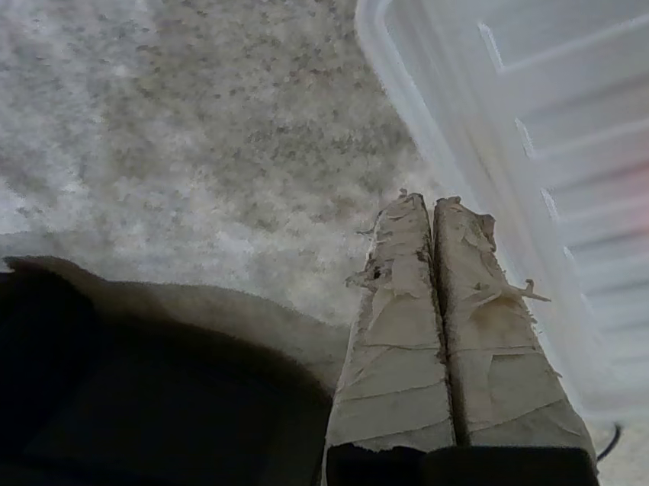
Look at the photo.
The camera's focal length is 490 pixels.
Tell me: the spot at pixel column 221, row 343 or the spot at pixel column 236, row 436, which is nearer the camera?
the spot at pixel column 236, row 436

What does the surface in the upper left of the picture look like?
A mottled grey, carpet-like surface

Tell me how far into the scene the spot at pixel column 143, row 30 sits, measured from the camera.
267 mm

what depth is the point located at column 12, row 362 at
446 mm

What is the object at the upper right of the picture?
A translucent white plastic bin or lid

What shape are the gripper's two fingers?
Long and tapering towards the tips

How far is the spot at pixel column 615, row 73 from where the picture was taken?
211 mm

